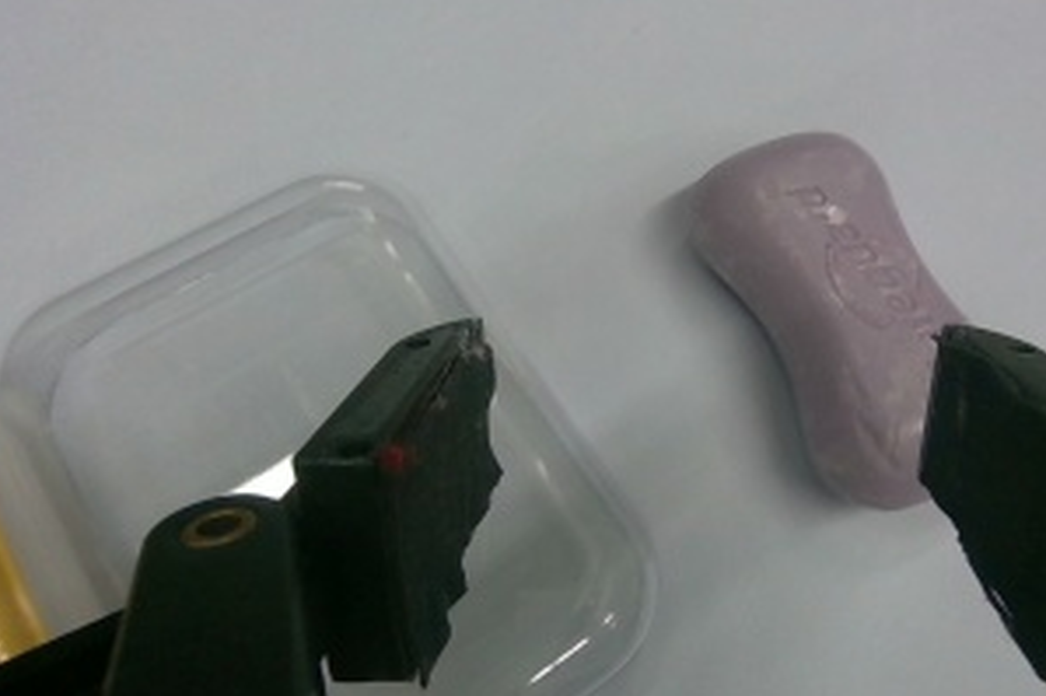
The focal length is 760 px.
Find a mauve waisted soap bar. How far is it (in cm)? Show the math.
Location: (837, 309)
Edge pixels: (779, 356), (929, 273)
Apparent size = sqrt((929 - 779)**2 + (356 - 273)**2) = 171 px
Real size ~ 3.8 cm
Distance = focal length * real size / apparent size = 760 * 3.8 / 171 = 16.9 cm
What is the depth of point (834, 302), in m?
0.17
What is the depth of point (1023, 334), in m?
0.20
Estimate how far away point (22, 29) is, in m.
0.20
